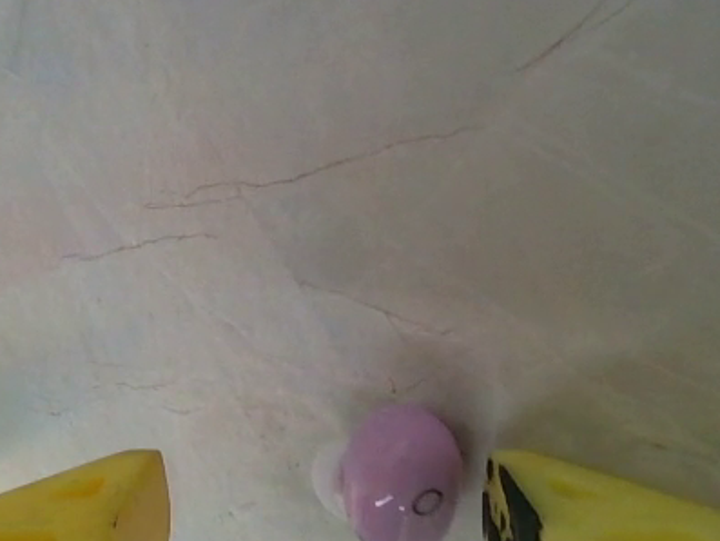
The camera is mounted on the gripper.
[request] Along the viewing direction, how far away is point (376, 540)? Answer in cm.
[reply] ~9.8 centimetres.
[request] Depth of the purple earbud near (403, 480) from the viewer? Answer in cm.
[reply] ~9.5 centimetres.
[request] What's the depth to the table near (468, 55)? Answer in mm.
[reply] ~78 millimetres.
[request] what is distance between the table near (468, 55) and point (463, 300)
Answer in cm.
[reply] ~3.0 centimetres.
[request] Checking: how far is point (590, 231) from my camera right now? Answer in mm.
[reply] ~77 millimetres.
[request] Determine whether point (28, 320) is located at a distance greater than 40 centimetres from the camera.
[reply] No.
